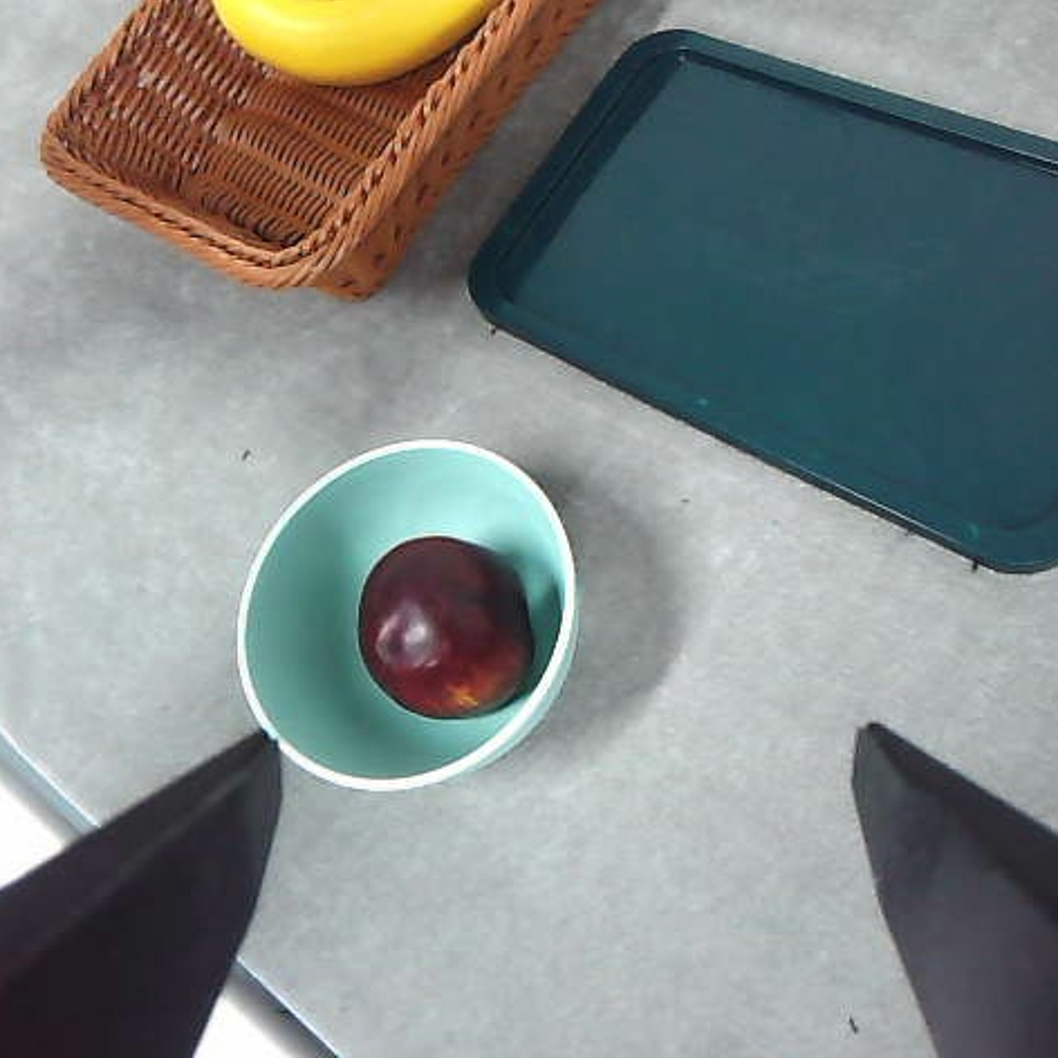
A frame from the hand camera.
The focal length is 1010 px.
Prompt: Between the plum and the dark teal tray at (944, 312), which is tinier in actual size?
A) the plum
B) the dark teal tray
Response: A)

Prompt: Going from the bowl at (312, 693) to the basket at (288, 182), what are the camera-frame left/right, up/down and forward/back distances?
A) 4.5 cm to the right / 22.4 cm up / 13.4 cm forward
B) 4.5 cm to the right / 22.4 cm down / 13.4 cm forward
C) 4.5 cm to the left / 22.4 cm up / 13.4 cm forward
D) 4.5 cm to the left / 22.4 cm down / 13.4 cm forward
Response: C)

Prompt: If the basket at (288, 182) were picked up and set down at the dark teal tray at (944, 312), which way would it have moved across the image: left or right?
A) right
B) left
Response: A)

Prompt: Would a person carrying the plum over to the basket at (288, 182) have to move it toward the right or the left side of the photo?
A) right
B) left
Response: B)

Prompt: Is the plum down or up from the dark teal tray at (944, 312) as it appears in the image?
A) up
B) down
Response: B)

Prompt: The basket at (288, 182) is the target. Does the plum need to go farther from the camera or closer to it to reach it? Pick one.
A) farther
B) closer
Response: A)

